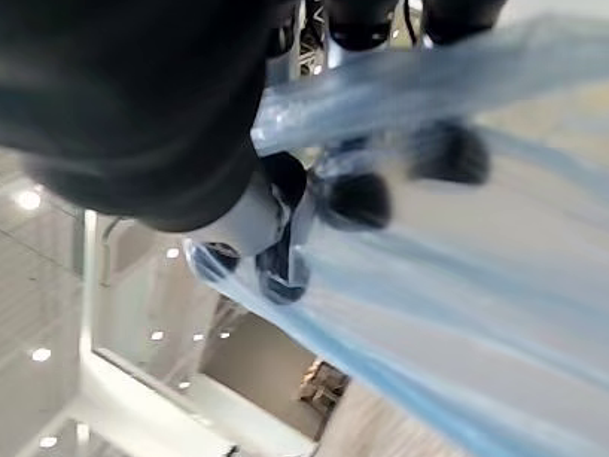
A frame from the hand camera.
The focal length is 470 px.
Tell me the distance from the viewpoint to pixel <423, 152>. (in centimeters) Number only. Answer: 11.4
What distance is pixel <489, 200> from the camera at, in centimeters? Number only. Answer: 11.7
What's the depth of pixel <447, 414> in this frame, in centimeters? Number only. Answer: 11.7
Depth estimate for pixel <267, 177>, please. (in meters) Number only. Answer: 0.100
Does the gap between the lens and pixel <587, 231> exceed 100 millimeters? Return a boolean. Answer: true
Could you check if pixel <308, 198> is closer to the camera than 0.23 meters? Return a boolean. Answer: true
